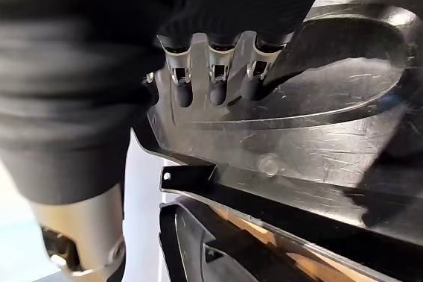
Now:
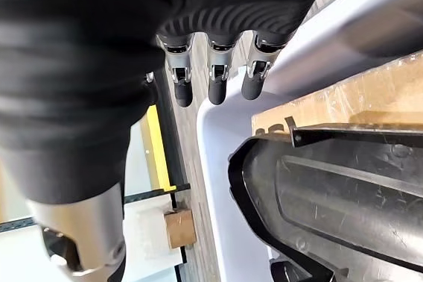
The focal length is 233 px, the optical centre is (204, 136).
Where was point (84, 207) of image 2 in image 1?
on the gripper
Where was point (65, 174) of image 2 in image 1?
on the gripper
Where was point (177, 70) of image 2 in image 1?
on the gripper
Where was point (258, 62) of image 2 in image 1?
on the gripper
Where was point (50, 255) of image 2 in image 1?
on the gripper
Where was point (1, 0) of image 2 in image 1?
on the gripper
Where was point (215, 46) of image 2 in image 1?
on the gripper
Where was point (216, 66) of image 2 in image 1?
on the gripper
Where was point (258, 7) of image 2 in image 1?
on the gripper
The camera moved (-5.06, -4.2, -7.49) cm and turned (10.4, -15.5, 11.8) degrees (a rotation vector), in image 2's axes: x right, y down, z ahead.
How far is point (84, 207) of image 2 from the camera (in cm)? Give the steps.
Match in image 1: it moves with the camera, so can't triangulate
Depth by eye: about 6.4 cm
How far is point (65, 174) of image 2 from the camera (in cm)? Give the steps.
Match in image 1: it moves with the camera, so can't triangulate
Depth by eye: about 5.8 cm
